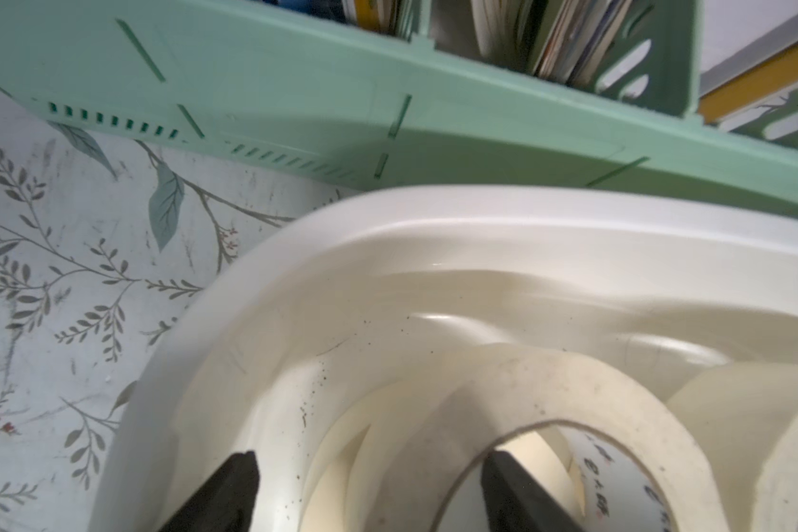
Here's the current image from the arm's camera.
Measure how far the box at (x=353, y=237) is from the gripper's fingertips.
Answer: 64mm
